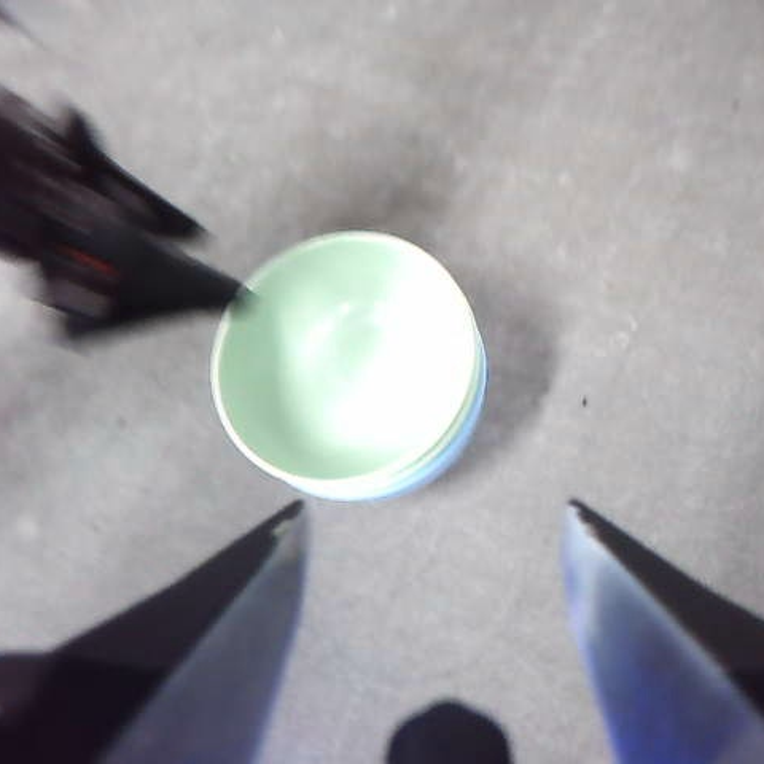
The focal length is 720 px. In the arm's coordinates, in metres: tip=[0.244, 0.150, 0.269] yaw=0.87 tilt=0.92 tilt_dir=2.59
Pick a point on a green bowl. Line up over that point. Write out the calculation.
Green bowl: at (346, 366)
Where the gripper would land: (532, 699)
Error right in the image ≈ -0.096 m
Error up in the image ≈ 0.179 m
Image right, in the arm's axes = (cos(yaw), sin(yaw)) = (cos(0.87), sin(0.87)) = (0.645, 0.764)
Image up, in the arm's axes = (-sin(yaw), cos(yaw)) = (-0.764, 0.645)
Move = error right × image right + error up × image up = -0.096 × (0.645, 0.764) + 0.179 × (-0.764, 0.645) = (-0.199, 0.042) m
New position = tip + move = (0.244, 0.150) + (-0.199, 0.042) = (0.045, 0.192) m
Distance to move = √((-0.199)² + 0.042²) = 0.203 m
Lined up before the move (within 0.02 m)? 0.203 ≥ 0.02, so no
